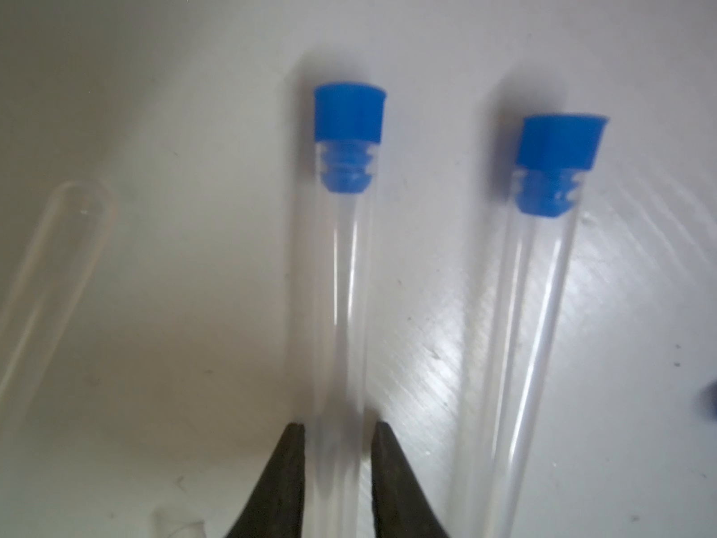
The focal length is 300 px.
**If a pan meant to centre the blue stopper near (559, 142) went the wrong way, which edge of the view would the blue stopper drift toward, left or right?**
right

**If the stoppered test tube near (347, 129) were pulled directly toward the blue stopper, would it move to the left or right in the image?**
right

